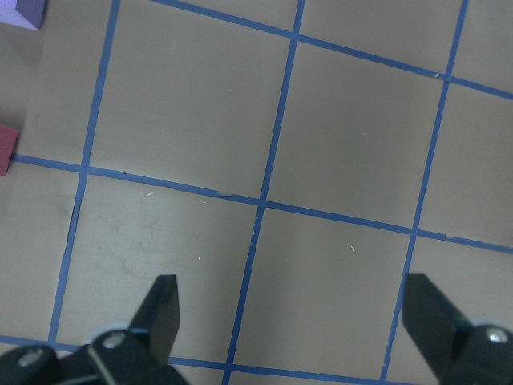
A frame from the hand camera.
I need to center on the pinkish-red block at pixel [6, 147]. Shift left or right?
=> Left, I think.
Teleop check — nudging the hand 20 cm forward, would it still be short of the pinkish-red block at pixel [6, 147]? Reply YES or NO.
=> YES.
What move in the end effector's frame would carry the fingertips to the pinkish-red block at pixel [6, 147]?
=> It's 32.9 cm to the left, 2.9 cm up and 29.9 cm forward.
